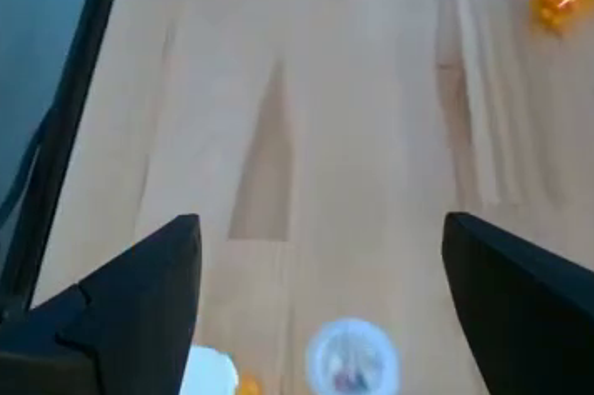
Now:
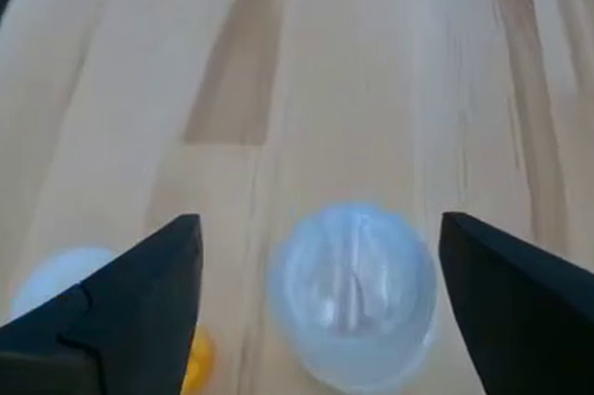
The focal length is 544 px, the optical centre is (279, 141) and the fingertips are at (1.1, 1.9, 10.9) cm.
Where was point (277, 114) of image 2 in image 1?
[294, 218]
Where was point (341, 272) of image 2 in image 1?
[348, 361]
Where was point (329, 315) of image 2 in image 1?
[343, 386]
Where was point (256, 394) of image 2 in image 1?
out of view
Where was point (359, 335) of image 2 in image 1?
out of view
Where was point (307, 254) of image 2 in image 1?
[328, 350]
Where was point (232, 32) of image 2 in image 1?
[257, 150]
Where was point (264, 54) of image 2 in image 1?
[282, 168]
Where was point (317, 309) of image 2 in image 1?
[336, 382]
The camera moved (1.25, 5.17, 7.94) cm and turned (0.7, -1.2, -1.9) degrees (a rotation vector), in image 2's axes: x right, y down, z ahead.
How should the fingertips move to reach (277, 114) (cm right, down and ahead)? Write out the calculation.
Same point in image 1: (294, 218)
Lens distortion: small
Without the rotation = (294, 218) rotated by (-0.7, 1.2, 1.9) degrees = (303, 225)
Shift in y = 225 - 114 = 111 px
Pixels from centre = 225 - 141 = 84 px
Depth = (focal length * move down - pixels from centre * move ahead) / shift = (544 * 5.17 - 84 * 7.94) / 111 = (2812.48 - 666.96) / 111 = 2145.52 / 111 = 19.3 cm
Right of the camera = (x - centre x) * depth / focal length = (277 - 279) * 19.3 / 544 = -0.1 cm
Down from the camera = (y - centre y) * depth / focal length = (114 - 141) * 19.3 / 544 = -1.0 cm
Offset = (right, down, depth) - fingertips = (-0.1, -1.0, 19.3) - (1.1, 1.9, 10.9) = (-1.2, -2.9, 8.4) cm
Would the fingertips close on that exact spot? no
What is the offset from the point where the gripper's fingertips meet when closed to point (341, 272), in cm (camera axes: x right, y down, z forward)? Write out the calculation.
Same point in image 1: (348, 361)
Lens distortion: small
Without the rotation = (348, 361) rotated by (-0.7, 1.2, 1.9) degrees = (352, 372)
Shift in y = 372 - 272 = 100 px
Pixels from centre = 372 - 141 = 231 px
Depth = (focal length * move down - pixels from centre * move ahead) / shift = (544 * 5.17 - 231 * 7.94) / 100 = (2812.48 - 1834.14) / 100 = 978.34 / 100 = 9.8 cm
Right of the camera = (x - centre x) * depth / focal length = (341 - 279) * 9.8 / 544 = 1.1 cm
Down from the camera = (y - centre y) * depth / focal length = (272 - 141) * 9.8 / 544 = 2.4 cm
Offset = (right, down, depth) - fingertips = (1.1, 2.4, 9.8) - (1.1, 1.9, 10.9) = (0.0, 0.5, -1.1) cm
Would the fingertips close on that exact spot? yes
